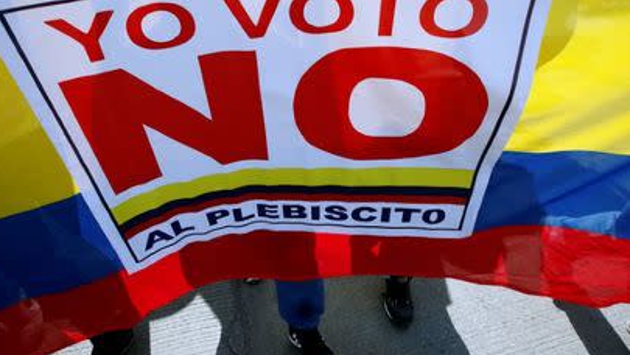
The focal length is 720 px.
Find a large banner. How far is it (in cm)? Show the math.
Location: (282, 89)
Opposite edges: (30, 98), (529, 75)
Span in pixels = √((529 - 30)² + (98 - 75)²) = 500 px
Real span ≈ 85.0 cm
Distance = focal length · real span / span in pixels = 720 · 85.0 / 500 = 122.4 cm
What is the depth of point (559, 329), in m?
2.123
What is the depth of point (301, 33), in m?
1.184
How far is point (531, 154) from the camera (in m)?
1.294
